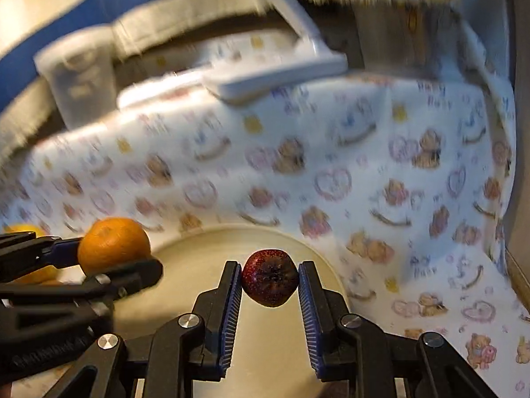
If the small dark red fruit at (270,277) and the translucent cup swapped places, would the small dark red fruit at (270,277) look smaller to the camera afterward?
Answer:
yes
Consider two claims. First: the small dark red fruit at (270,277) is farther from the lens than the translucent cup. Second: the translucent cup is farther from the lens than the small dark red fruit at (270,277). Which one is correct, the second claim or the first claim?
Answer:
the second claim
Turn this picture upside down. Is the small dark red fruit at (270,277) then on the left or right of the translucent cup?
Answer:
left
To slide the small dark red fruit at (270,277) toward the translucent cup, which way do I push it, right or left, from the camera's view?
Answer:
left
